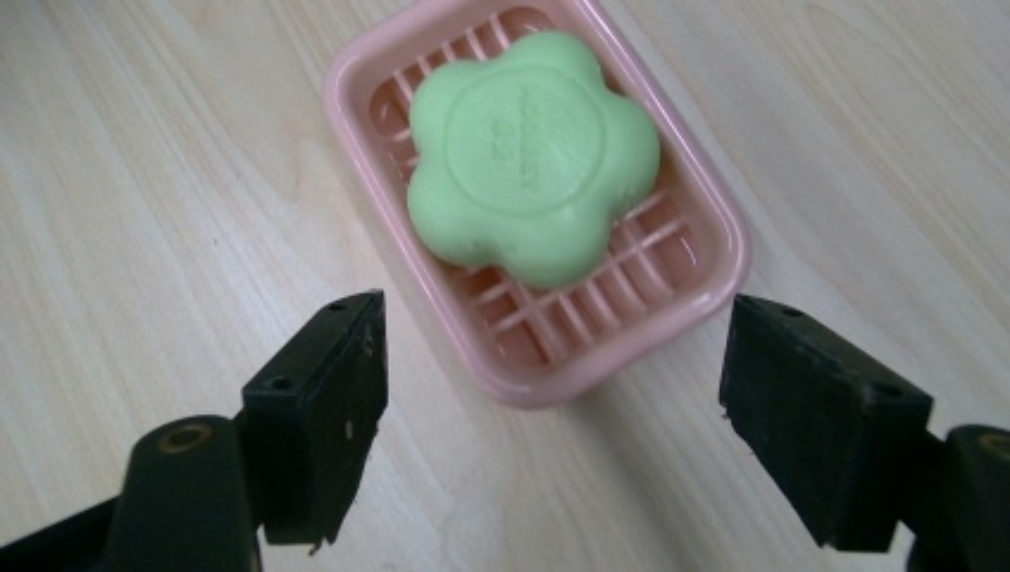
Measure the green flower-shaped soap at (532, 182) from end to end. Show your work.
Real size ~ 6.4 cm
Opposite edges: (530, 284), (537, 34)
Apparent size = sqrt((537 - 530)**2 + (284 - 34)**2) = 250 px
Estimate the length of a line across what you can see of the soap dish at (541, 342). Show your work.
Real size ~ 8.4 cm
Opposite edges: (403, 255), (666, 97)
Apparent size = sqrt((666 - 403)**2 + (255 - 97)**2) = 307 px
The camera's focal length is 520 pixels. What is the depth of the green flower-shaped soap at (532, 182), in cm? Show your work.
Depth = focal length * real size / apparent size = 520 * 6.4 / 250 = 13.3 cm
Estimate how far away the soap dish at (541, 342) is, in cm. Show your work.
Depth = focal length * real size / apparent size = 520 * 8.4 / 307 = 14.2 cm
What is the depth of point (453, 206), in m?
0.123
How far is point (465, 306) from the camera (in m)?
0.140
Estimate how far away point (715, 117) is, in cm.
17.0
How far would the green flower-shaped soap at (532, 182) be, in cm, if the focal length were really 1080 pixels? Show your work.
Depth = focal length * real size / apparent size = 1080 * 6.4 / 250 = 27.6 cm
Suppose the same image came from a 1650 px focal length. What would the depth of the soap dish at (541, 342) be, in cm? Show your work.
Depth = focal length * real size / apparent size = 1650 * 8.4 / 307 = 45.1 cm
